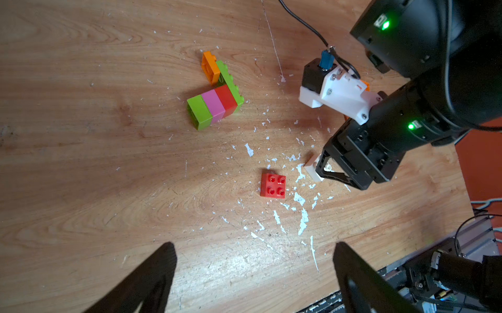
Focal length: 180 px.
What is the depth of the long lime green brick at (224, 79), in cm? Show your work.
Real size ≈ 6.6 cm
Opposite edges: (216, 62), (239, 108)
Size in the image = √((239 − 216)² + (108 − 62)²) = 51 px
Depth = focal length × real size ÷ size in the image = 180 × 6.6 ÷ 51 = 23.3 cm
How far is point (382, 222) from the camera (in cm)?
34.7
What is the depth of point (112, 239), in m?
0.19
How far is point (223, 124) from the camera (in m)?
0.26
